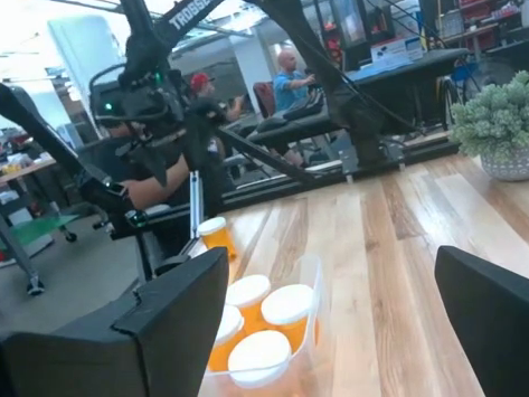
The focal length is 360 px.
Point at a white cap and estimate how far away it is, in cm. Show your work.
Pixel: (261, 352)
Edges: (231, 374), (289, 345)
Apparent size = sqrt((289 - 231)^2 + (374 - 345)^2) = 65 px
Actual size ≈ 4.4 cm
Distance from the camera = focal length * actual size / apparent size = 360 * 4.4 / 65 = 24.4 cm
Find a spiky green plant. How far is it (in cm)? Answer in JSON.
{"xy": [517, 113], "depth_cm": 45.2}
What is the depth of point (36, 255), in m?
4.090
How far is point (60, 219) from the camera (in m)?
3.580
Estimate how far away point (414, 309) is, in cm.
35.2
